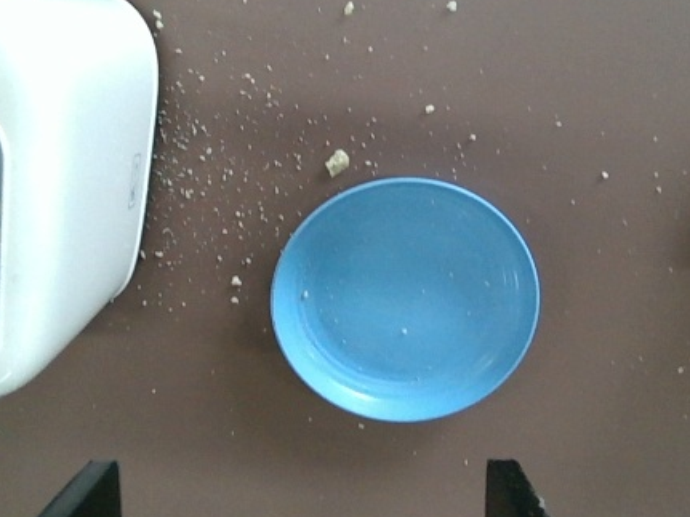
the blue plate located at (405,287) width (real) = 19.7 centimetres
